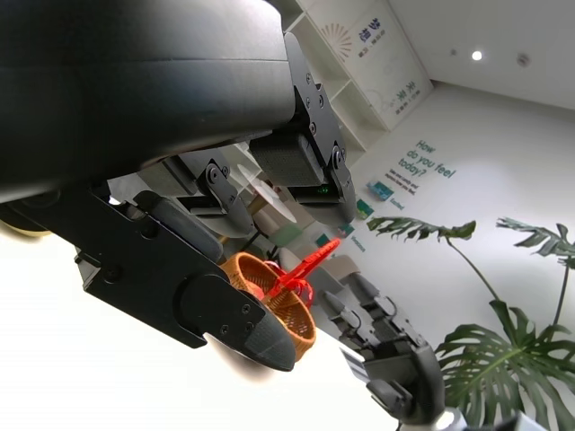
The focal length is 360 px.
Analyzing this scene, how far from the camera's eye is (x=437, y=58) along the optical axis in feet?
11.526

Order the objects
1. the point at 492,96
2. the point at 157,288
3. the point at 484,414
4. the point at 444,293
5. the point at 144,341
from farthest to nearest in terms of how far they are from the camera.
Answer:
the point at 492,96, the point at 444,293, the point at 484,414, the point at 144,341, the point at 157,288

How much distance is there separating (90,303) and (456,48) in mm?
3675

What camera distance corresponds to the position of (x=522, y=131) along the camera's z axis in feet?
9.761

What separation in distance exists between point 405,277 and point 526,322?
5.079 ft

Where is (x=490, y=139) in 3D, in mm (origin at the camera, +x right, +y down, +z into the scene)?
(1761, -675, 3135)

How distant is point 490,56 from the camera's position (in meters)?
2.965

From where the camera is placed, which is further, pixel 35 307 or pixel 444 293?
pixel 444 293

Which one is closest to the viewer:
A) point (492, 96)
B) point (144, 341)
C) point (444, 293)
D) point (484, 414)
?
point (144, 341)

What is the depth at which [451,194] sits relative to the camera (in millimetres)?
3113

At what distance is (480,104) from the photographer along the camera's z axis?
3414mm

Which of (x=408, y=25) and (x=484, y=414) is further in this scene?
(x=408, y=25)

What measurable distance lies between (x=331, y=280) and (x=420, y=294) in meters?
0.705

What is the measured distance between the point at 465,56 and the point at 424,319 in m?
2.348

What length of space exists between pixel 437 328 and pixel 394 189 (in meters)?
1.448

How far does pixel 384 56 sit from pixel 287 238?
7.007ft

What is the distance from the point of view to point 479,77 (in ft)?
10.771

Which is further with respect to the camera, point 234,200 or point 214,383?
point 214,383

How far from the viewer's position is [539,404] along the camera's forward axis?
123.4cm

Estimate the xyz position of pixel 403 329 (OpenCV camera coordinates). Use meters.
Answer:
(0.115, 0.117, 0.366)

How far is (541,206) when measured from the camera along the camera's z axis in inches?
101.50

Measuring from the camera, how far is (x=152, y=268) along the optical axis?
9.0 cm

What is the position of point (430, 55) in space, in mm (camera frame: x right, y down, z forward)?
(1394, -1619, 3561)
